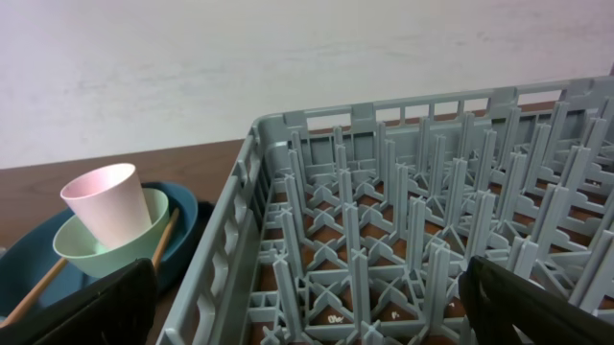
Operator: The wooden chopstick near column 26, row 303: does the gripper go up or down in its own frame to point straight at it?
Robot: down
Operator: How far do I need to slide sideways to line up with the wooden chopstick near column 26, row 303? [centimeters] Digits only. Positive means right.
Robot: -23.2
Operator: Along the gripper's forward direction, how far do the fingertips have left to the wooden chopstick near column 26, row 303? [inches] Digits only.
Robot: 4.5
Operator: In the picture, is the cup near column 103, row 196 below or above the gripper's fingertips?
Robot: above
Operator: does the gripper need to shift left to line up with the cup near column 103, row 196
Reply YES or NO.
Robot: YES
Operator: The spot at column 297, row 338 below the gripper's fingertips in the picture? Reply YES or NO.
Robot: YES
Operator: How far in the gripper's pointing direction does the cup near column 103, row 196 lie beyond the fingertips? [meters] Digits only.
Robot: 0.200
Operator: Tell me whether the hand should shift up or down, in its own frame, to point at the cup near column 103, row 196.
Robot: down
